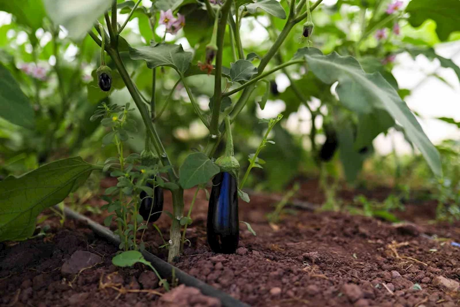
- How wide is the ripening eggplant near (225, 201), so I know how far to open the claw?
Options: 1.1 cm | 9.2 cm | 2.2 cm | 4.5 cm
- 4.5 cm
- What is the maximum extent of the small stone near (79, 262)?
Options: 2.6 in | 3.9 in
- 2.6 in
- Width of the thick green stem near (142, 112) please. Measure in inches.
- 0.5 in
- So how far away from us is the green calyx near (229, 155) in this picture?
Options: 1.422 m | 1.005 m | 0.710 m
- 1.005 m
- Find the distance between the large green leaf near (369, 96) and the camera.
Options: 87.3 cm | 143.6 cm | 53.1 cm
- 87.3 cm
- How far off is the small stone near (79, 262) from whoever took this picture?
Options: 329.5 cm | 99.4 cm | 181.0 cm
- 99.4 cm
